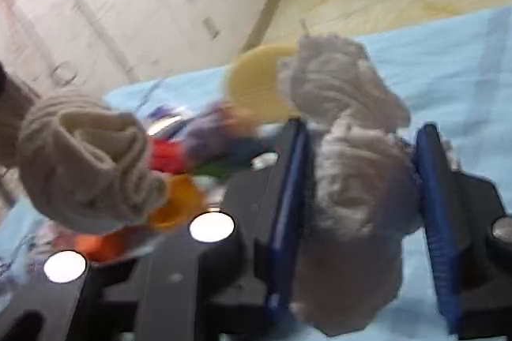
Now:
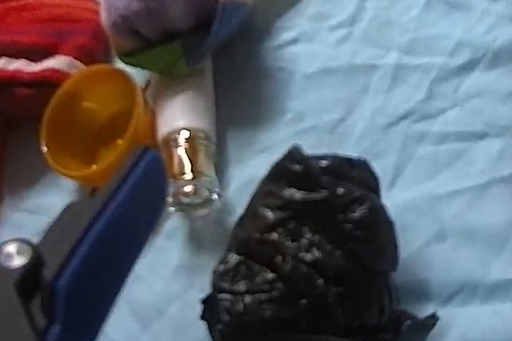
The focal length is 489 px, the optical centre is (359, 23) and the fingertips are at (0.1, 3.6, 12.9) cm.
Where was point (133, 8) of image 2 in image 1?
[194, 144]
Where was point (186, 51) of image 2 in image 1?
[226, 165]
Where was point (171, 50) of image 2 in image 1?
[217, 164]
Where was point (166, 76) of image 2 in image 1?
[218, 178]
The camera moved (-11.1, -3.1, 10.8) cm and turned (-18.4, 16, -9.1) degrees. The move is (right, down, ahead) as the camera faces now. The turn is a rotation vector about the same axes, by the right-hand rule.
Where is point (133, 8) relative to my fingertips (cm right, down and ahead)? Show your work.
In image 1: (194, 144)
Lens distortion: large, but it mostly cancels out here
Corrected for the turn = (194, 144) rotated by (18.4, -16, 9.1) degrees = (19, -53)
Parallax in x = 19 - 133 = -114 px
Pixels from centre = 19 - 359 = -340 px
Depth = (focal length * move right - pixels from centre * move ahead) / parallax = (489 * (-11.1) - (-340) * 10.8) / (-114) = (-5427.9 - (-3672)) / (-114) = -1755.9 / (-114) = 15.4 cm
Right of the camera ~ -7.8 cm
Down from the camera ~ -0.5 cm
From the fingertips = (right, down, depth) - fingertips = (-7.8, -0.5, 15.4) - (0.1, 3.6, 12.9) = (-7.9, -4.1, 2.5) cm
If I closed now, would that point be between the fingertips? no
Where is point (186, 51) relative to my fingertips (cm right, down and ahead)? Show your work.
In image 1: (226, 165)
Lens distortion: too large to triangulate
Depth ~ 15.3 cm
Right of the camera ~ -5.7 cm
Down from the camera ~ 0.9 cm
From the fingertips = (right, down, depth) - fingertips = (-5.7, 0.9, 15.3) - (0.1, 3.6, 12.9) = (-5.8, -2.7, 2.4) cm
If I closed now, would that point be between the fingertips? no
